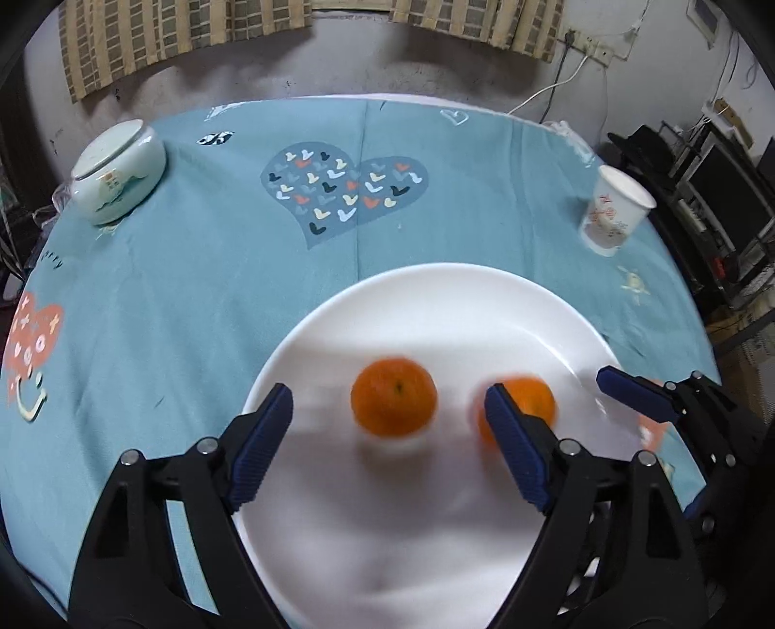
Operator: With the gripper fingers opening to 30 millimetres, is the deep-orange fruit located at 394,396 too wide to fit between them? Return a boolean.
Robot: true
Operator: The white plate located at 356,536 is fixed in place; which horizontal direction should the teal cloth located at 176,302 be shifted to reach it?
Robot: right
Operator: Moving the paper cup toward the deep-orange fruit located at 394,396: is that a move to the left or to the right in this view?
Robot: left
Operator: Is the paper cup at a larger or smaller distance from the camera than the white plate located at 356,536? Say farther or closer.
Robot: farther
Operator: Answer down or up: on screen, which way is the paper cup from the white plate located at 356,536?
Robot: up
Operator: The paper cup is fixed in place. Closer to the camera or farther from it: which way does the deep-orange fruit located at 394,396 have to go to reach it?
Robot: farther
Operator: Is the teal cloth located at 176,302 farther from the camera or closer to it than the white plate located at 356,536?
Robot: farther
